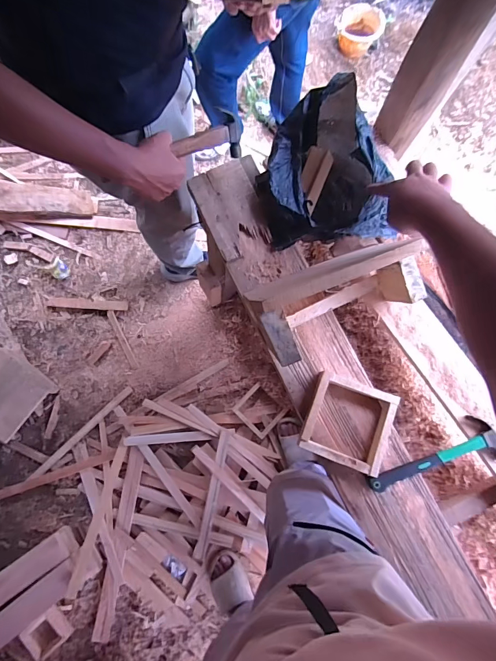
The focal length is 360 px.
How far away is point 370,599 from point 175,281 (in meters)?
1.179

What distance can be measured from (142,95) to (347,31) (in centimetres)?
183.8

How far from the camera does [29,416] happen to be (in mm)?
1229

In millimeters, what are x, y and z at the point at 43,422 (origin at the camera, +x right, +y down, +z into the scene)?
(-721, 325, 1276)

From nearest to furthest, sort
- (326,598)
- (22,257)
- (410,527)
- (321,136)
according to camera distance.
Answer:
(326,598) < (410,527) < (321,136) < (22,257)

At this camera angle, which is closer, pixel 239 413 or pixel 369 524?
pixel 369 524

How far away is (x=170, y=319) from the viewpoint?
138.4 centimetres

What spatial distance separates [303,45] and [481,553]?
1.802 meters

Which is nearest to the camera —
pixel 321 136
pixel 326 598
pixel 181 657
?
pixel 326 598

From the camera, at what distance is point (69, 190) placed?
136.6 centimetres

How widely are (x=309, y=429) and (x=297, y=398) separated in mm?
65

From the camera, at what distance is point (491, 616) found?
64.8 centimetres

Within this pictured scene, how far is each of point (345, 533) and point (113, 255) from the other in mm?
1223

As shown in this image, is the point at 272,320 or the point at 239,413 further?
the point at 239,413

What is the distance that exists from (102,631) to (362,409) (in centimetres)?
118.1

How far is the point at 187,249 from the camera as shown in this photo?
1161mm

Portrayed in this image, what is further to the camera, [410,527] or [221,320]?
[221,320]

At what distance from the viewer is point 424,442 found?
41.27 inches

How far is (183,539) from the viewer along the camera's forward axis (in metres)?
1.239

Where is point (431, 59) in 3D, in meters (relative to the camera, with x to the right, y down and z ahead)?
(0.308, -0.454, 0.608)

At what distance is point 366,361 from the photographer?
1.031m

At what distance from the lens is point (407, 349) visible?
28.90 inches

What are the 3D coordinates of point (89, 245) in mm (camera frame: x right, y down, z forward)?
(-607, -325, 1391)
